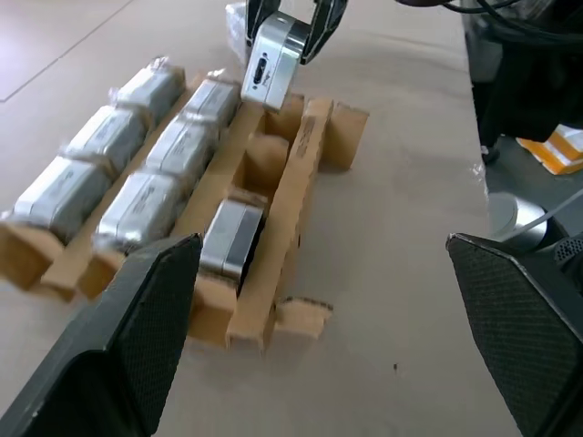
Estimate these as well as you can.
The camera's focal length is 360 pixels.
<question>Which one is more in the foreground, the surface at <207, 180> or the surface at <30, 220>?</question>
<answer>the surface at <30, 220></answer>
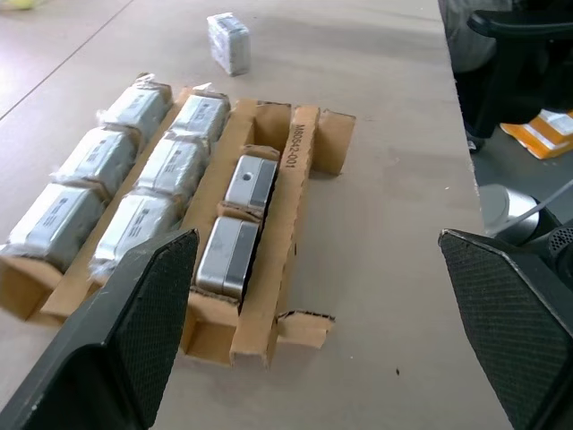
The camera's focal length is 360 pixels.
<question>Which one is more in the foreground, the surface at <10, 162> or the surface at <221, 334>?</question>
<answer>the surface at <221, 334></answer>
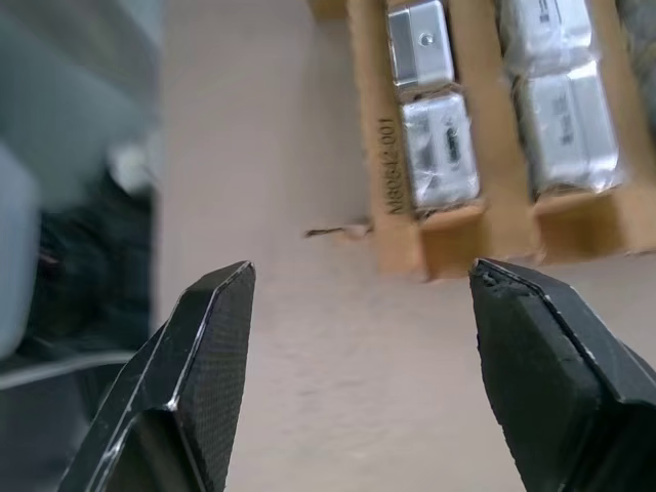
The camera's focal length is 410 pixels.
<question>Which one is more in the foreground, the surface at <359, 29> or the surface at <474, 173>?</question>
<answer>the surface at <474, 173></answer>
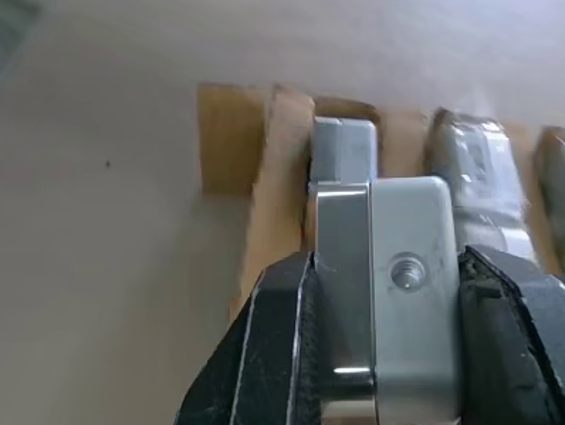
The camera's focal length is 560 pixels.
<question>Which one is more in the foreground, the surface at <493, 373> or the surface at <531, 208>?</question>
<answer>the surface at <493, 373></answer>
